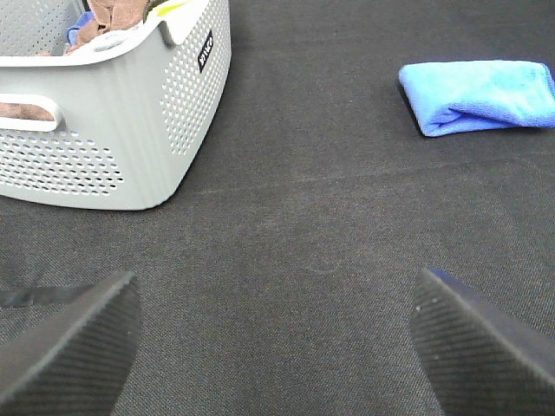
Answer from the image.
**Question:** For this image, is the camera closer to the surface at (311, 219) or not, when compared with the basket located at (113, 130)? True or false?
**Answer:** False

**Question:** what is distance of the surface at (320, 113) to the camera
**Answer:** 0.552 m

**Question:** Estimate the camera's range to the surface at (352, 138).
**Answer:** 0.521 m

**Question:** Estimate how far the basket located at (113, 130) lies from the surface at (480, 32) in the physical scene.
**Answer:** 0.589 m

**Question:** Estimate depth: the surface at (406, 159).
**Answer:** 0.499 m

